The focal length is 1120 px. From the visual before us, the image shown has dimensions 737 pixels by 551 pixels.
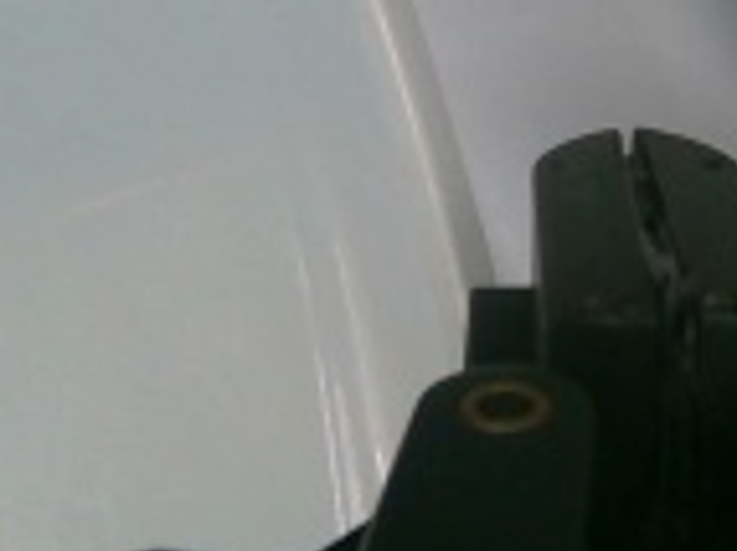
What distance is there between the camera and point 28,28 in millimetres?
196

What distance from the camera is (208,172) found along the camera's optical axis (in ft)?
0.59

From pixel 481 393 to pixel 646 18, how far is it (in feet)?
0.37

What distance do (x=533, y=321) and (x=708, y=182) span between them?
0.071ft

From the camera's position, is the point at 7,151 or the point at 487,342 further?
the point at 7,151

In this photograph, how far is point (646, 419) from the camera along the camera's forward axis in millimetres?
78

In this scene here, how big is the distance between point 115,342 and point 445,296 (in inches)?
1.98

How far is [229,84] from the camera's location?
18.4 cm

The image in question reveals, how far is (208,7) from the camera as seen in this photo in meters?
0.19

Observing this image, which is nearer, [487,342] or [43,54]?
[487,342]

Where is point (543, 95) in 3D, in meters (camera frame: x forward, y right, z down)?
(0.172, 0.028, -0.028)

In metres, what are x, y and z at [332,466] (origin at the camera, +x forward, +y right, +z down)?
(0.161, -0.004, 0.026)

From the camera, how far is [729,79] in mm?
165

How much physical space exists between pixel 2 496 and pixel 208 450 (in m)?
0.03

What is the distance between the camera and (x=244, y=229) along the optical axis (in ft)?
0.58

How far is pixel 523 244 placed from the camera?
0.17 metres

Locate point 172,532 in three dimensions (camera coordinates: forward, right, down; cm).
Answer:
(16.3, -2.6, 3.5)

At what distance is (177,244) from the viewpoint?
178 millimetres

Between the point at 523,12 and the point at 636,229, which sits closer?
the point at 636,229

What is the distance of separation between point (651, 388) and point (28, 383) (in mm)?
121
